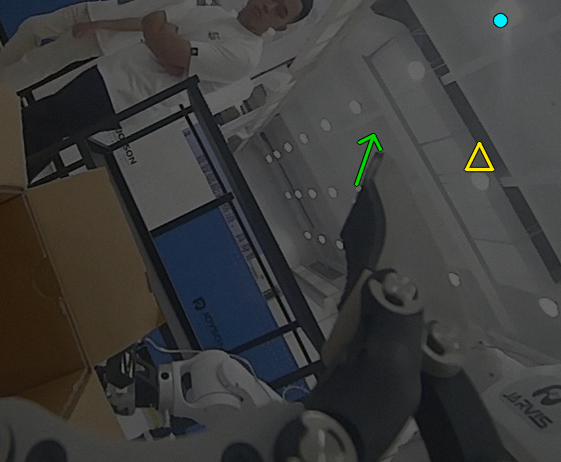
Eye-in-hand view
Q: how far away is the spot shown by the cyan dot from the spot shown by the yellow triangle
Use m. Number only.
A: 1.69
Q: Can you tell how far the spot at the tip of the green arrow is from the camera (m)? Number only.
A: 7.04
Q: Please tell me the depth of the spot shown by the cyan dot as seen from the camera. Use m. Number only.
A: 5.24
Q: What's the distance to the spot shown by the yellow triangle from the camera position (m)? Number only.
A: 6.33
